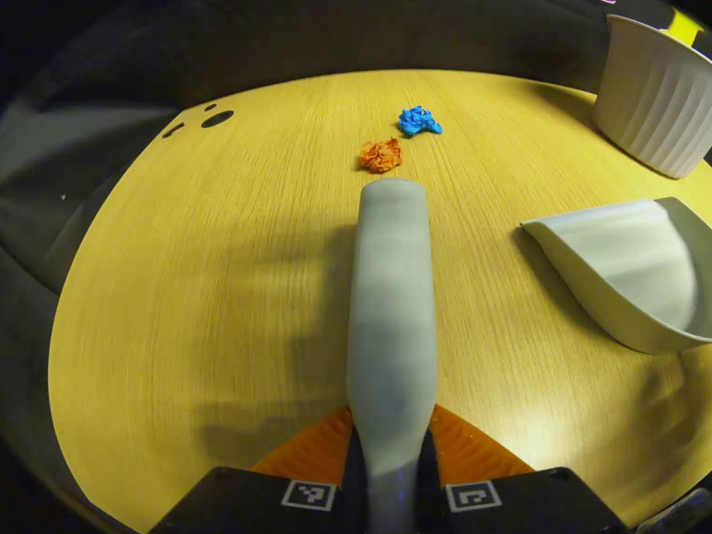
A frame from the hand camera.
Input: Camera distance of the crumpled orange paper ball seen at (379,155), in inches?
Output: 9.4 in
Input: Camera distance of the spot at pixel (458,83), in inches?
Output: 13.4 in
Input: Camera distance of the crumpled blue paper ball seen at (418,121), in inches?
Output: 10.3 in
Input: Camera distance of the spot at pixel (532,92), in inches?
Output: 13.0 in
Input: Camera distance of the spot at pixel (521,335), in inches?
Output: 5.8 in
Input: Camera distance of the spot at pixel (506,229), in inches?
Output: 7.5 in
